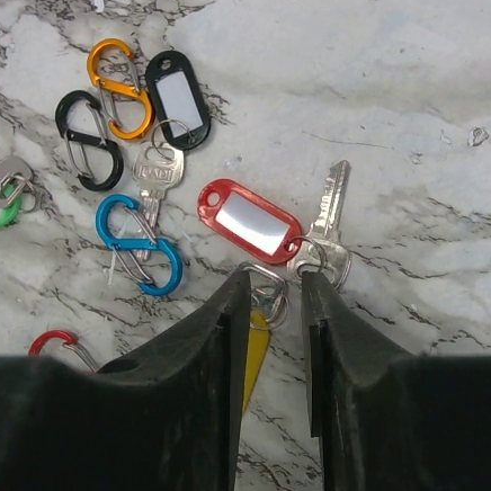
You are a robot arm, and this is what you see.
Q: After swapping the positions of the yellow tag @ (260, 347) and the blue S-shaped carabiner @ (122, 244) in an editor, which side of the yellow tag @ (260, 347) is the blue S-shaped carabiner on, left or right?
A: right
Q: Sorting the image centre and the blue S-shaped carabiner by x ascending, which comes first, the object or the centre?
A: the object
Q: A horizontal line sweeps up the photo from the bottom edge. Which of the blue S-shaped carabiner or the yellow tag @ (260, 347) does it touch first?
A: the yellow tag
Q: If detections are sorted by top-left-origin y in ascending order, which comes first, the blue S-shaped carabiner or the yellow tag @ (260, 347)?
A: the blue S-shaped carabiner
